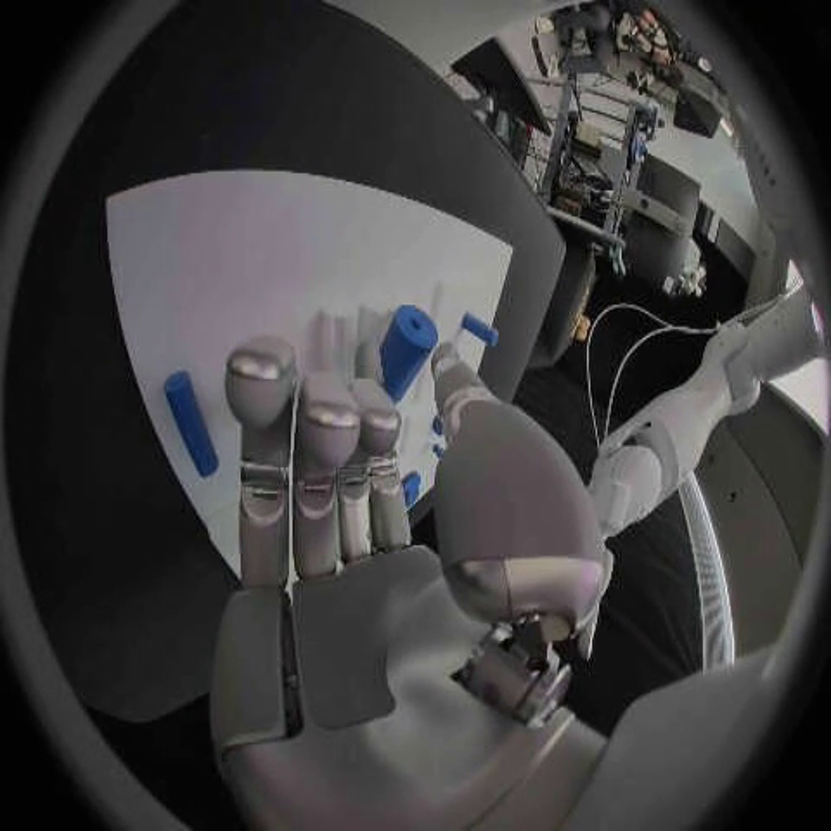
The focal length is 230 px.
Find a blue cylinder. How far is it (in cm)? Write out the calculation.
Pixel: (411, 336)
Edges: (382, 339), (422, 364)
Size in pixels = sqrt((422 - 382)^2 + (364 - 339)^2) = 47 px
Real size ≈ 3.1 cm
Distance from the camera = focal length * real size / size in pixels = 230 * 3.1 / 47 = 15.2 cm
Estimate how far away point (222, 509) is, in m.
0.138
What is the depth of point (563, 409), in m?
1.862
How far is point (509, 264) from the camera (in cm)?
29.1
